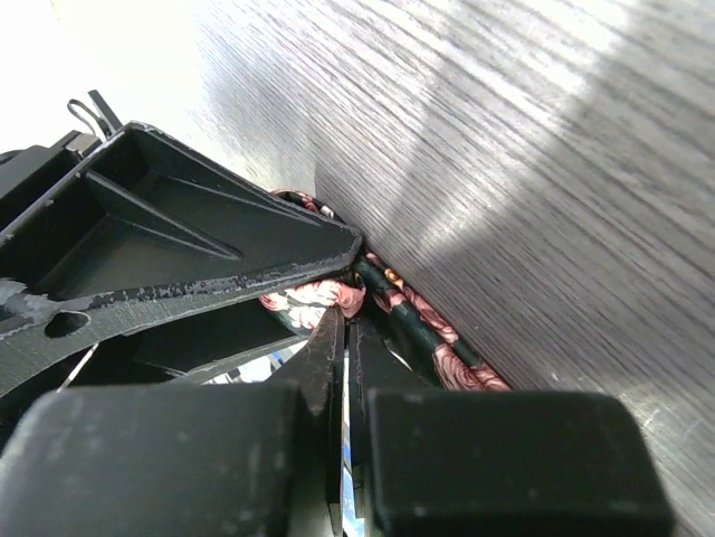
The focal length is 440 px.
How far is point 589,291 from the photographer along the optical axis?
0.077 m

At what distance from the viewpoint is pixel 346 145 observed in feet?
0.390

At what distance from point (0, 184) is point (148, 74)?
165mm

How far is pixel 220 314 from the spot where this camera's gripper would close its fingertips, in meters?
0.049

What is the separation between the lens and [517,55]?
66mm

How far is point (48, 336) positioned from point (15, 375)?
0.045 feet

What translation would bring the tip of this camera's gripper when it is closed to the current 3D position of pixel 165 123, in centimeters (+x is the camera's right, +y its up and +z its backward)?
(-12.6, 11.4, -14.0)

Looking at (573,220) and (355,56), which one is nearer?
(573,220)

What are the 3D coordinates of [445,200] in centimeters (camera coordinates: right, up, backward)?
(1.9, 1.5, -9.7)

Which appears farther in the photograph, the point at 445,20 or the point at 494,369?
the point at 494,369

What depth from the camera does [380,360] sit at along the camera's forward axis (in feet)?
0.317

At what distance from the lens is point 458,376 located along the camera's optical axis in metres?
0.117

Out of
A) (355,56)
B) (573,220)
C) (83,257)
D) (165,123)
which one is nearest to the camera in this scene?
(573,220)

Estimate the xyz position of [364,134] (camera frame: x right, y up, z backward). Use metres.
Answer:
(0.001, 0.033, -0.109)

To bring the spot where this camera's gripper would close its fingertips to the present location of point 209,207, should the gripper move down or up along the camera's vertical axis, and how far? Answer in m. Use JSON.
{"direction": "up", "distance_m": 0.037}

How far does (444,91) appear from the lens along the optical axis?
82 millimetres

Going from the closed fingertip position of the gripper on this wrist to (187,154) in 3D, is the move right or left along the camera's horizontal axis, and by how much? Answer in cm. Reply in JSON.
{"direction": "left", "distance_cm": 5.2}

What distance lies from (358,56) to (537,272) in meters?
0.060

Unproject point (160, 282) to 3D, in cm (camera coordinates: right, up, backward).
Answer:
(-5.6, -0.4, -12.2)

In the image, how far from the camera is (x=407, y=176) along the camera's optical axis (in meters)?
0.104

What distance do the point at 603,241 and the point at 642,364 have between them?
24mm

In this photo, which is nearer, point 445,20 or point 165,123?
point 445,20

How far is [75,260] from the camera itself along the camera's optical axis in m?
0.125

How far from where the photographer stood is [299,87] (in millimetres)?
123

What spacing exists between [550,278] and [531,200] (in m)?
0.016

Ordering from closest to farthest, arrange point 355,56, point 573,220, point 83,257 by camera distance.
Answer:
point 573,220 < point 355,56 < point 83,257
